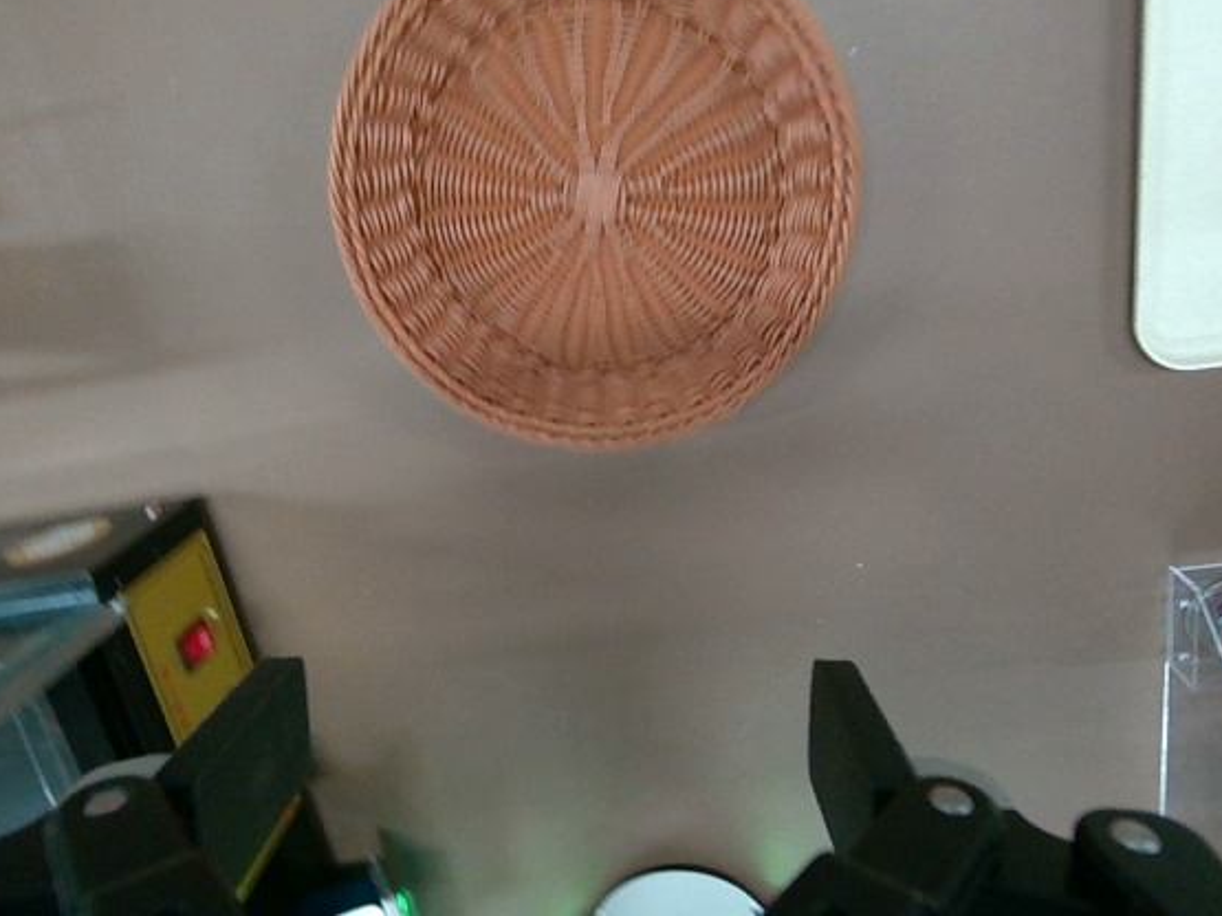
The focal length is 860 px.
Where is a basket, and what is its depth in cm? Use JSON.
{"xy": [595, 146], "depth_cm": 50.2}
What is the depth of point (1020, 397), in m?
0.540
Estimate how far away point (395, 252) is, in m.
0.507
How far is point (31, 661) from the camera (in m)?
0.429
